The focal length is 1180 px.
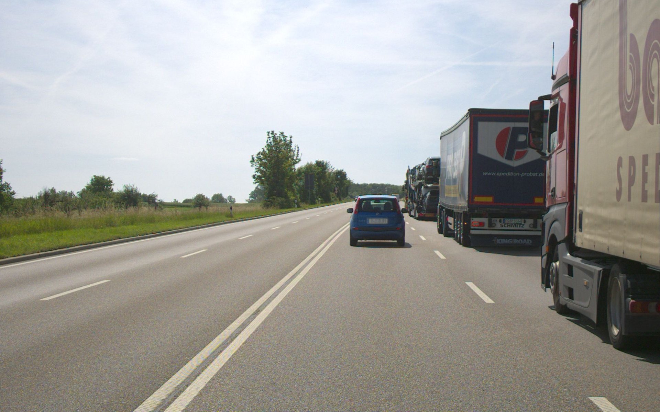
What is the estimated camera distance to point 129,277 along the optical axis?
21.7m

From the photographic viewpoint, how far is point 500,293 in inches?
740

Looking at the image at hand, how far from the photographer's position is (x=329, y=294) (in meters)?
18.2

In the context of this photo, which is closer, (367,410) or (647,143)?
(367,410)

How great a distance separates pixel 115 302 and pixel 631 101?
8317 mm

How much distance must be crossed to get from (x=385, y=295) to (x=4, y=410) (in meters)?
10.4

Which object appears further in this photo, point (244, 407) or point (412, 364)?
point (412, 364)

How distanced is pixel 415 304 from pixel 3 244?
1487 cm

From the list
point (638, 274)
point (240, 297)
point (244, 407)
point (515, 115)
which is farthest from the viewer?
point (515, 115)

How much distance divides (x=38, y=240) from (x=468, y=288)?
15.1 meters

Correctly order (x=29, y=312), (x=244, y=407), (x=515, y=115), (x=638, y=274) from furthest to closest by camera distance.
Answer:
(x=515, y=115) → (x=29, y=312) → (x=638, y=274) → (x=244, y=407)

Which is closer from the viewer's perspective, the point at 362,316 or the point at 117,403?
the point at 117,403

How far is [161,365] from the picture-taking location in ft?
34.9

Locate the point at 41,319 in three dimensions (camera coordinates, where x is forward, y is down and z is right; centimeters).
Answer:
(1455, 144, -354)

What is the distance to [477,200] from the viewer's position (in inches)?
1279

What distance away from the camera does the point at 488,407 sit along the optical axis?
8.63 meters

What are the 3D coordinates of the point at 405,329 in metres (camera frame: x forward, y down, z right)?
(13.57, 1.46, 0.89)

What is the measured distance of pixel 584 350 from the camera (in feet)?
39.2

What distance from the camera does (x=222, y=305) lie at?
16379 millimetres

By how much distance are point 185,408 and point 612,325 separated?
213 inches

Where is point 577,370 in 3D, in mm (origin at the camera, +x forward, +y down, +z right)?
(10380, 1479, 2198)

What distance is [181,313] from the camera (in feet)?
49.9

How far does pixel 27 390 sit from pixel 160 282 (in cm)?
1170
